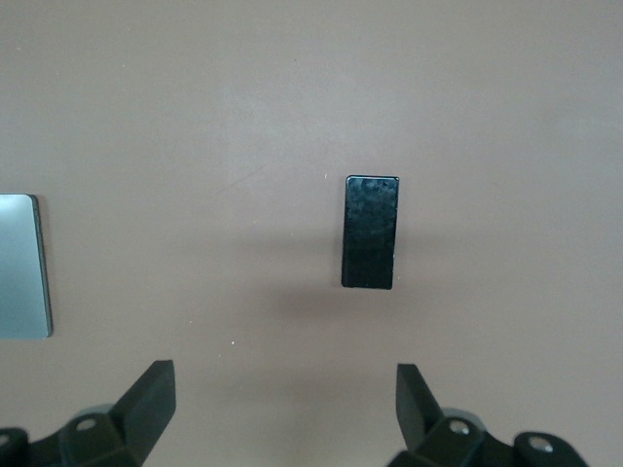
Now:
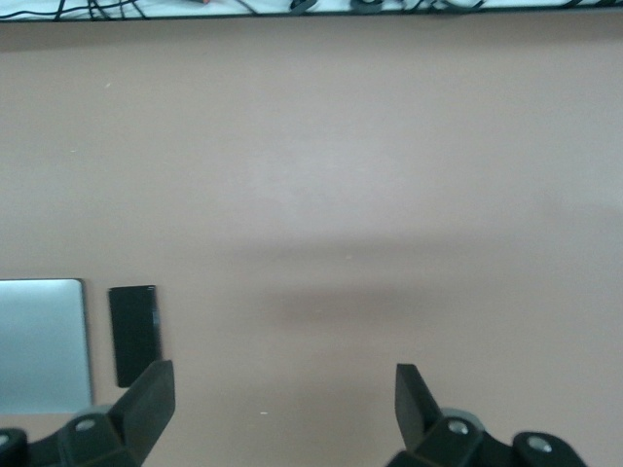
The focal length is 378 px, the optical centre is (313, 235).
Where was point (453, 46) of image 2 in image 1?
out of view
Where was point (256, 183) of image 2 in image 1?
[225, 91]
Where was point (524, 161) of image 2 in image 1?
[520, 72]
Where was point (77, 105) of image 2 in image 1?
out of view
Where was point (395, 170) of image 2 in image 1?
[379, 80]
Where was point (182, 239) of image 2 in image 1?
[144, 153]
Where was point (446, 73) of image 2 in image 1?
out of view
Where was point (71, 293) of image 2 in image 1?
[23, 210]
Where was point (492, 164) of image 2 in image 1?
[484, 76]
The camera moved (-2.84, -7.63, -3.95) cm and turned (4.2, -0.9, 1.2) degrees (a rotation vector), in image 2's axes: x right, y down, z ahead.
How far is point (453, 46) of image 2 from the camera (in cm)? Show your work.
In image 1: out of view, so can't triangulate
Depth by eye: about 53.2 cm
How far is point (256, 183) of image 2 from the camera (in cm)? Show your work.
In image 1: (225, 91)
Lens distortion: small
Corrected for the turn = (225, 91) rotated by (-4.2, 0.9, -1.2) degrees = (231, 124)
Shift in y = 124 - 183 = -59 px
Pixels from centre = 124 - 235 = -111 px
Depth = (focal length * move down - pixels from centre * move ahead) / shift = (378 * (-7.63) - (-111) * (-3.95)) / (-59) = (-2884.14 - 438.45) / (-59) = -3322.59 / (-59) = 56.3 cm
